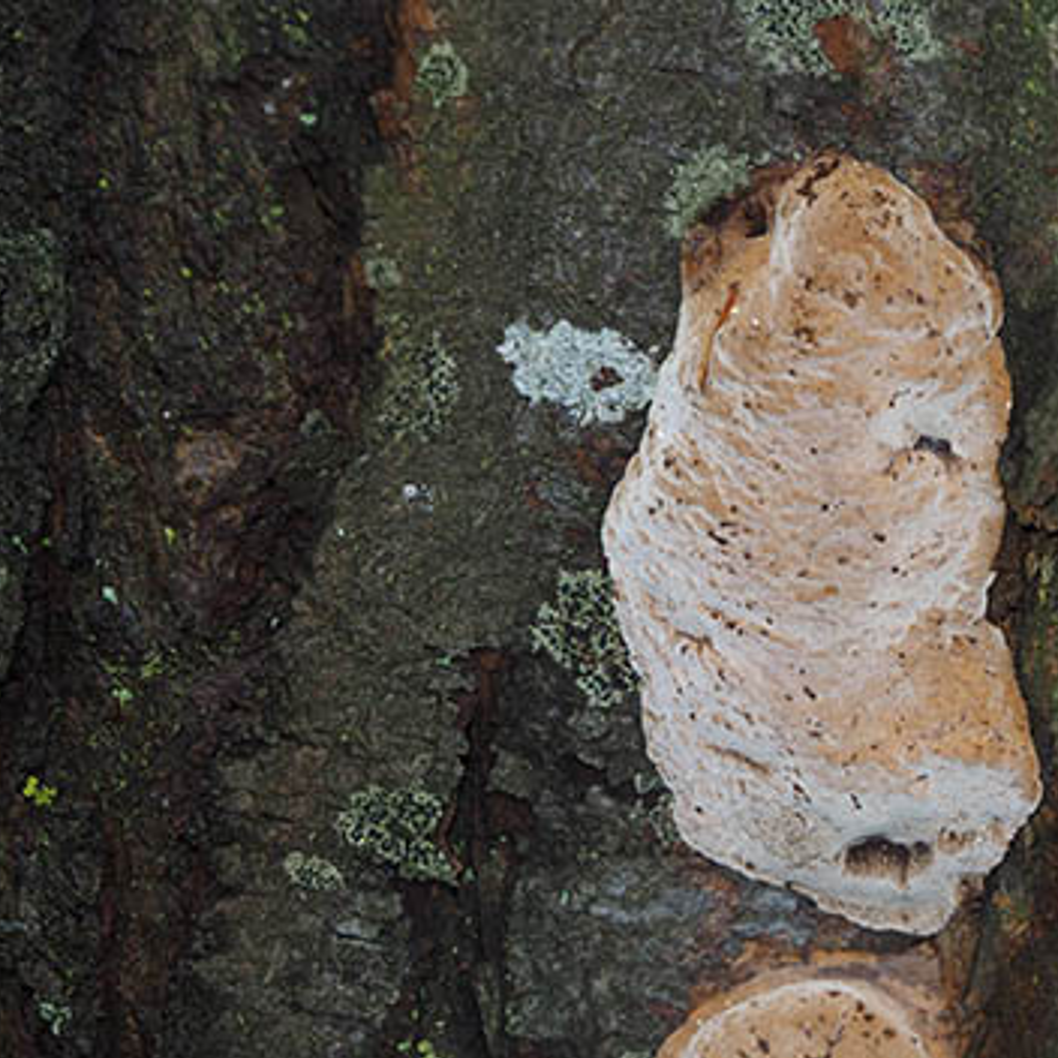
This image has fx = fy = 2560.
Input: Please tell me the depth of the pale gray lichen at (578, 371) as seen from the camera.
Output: It's 35.8 cm away.
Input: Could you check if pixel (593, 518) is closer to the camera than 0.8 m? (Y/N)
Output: Y.
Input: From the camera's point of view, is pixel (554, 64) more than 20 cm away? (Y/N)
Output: Y.
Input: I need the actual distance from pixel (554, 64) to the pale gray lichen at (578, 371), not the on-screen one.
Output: Estimated: 4.2 cm.
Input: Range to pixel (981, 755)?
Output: Somewhere near 35.8 cm.
